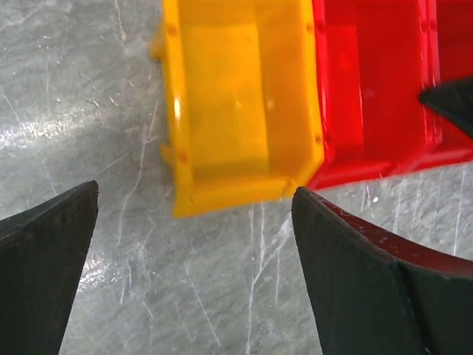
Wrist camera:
Prompt: Is it a move to the right to line the TCP up with the red bin at <370, 29>? (yes/no)
Response: Yes

Prompt: Distance from the jaw tips to the yellow bin at <232, 44> along the approach axis? In centimeters, please. No need to be exact. Say it as you would aloud.
Response: Twenty-one centimetres

Prompt: Compared with the jaws, is the yellow bin at <232, 44> on the left or the right?
Response: Right

Prompt: How far does the arm still need to advance before the fingertips are even with the red bin at <370, 29>? In centimeters, please. No need to be exact. Say it as you would aloud.
Response: Twenty-three centimetres

